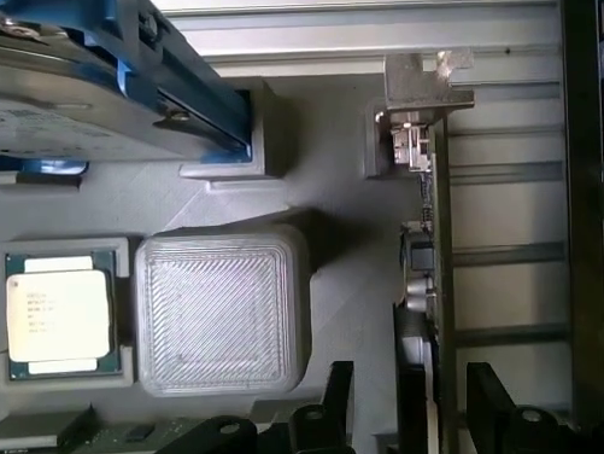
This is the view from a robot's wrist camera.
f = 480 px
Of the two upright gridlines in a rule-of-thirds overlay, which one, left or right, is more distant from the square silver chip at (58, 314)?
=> Right.
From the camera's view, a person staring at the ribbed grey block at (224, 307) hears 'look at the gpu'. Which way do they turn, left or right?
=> Right.
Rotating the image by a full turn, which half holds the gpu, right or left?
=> Right.
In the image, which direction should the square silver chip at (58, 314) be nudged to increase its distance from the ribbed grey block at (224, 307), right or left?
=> Left.
